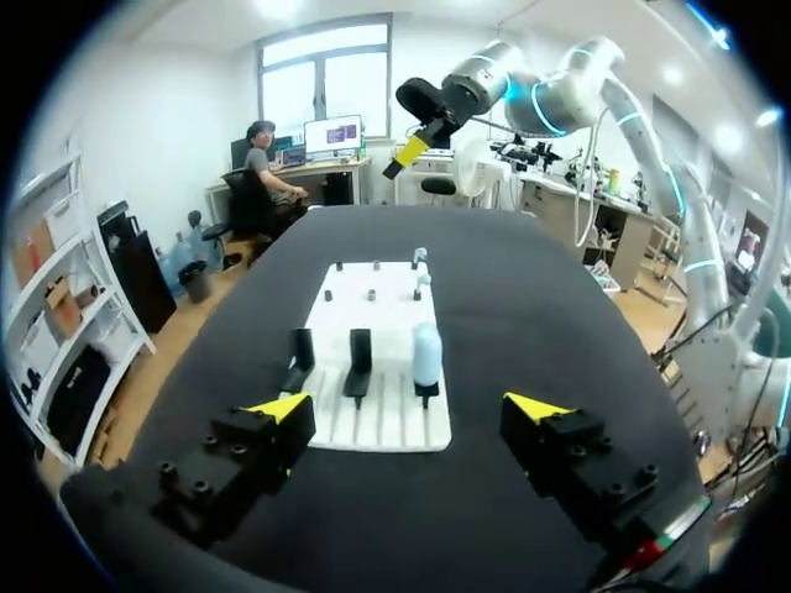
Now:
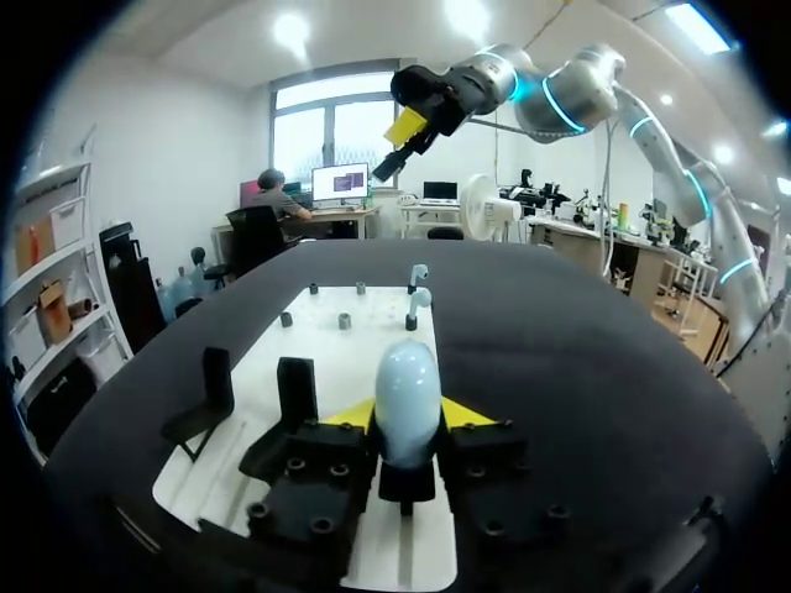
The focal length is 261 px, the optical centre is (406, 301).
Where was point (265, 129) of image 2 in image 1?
[253, 85]
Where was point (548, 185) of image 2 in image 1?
[541, 144]
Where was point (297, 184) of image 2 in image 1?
[288, 138]
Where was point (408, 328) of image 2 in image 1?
[415, 298]
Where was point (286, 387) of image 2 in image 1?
[356, 349]
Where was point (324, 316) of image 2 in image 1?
[353, 290]
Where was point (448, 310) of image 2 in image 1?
[443, 283]
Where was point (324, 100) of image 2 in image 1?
[313, 54]
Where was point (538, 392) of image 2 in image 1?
[497, 346]
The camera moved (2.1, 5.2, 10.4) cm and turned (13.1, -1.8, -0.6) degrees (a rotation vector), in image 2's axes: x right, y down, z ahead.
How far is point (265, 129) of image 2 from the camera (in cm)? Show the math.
Match in image 1: (253, 85)
Lens distortion: too large to triangulate
Estimated depth ≈ 233.1 cm
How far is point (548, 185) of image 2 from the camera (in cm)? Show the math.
Match in image 1: (541, 144)
Lens distortion: too large to triangulate
Estimated depth ≈ 146.2 cm
